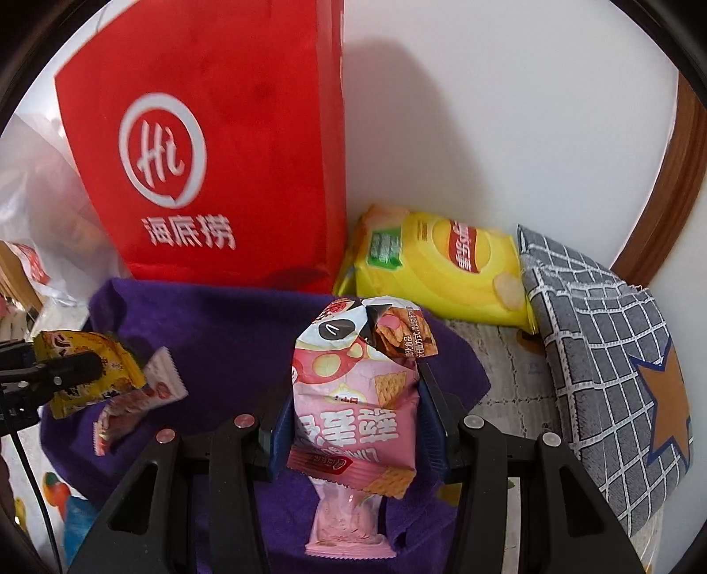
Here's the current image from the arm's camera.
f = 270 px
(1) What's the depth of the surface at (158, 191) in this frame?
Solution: 141 mm
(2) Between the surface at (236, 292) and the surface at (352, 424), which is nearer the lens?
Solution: the surface at (352, 424)
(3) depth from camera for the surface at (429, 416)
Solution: 86 mm
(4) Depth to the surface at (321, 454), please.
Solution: 82 mm
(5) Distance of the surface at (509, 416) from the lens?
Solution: 175 mm
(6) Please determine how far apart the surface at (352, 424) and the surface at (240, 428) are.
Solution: 36 mm
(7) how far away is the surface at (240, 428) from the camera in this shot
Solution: 70 mm
